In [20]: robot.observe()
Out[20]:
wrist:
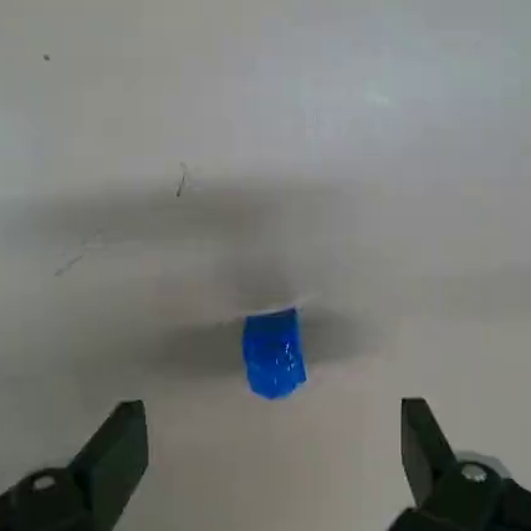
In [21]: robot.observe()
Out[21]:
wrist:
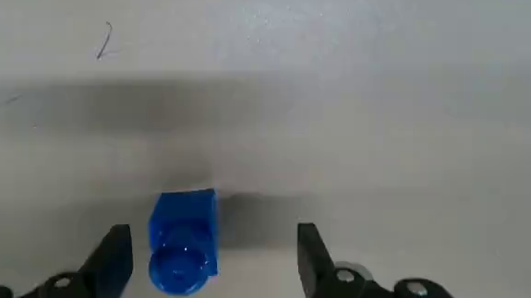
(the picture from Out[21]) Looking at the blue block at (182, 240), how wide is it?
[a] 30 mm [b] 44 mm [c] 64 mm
a
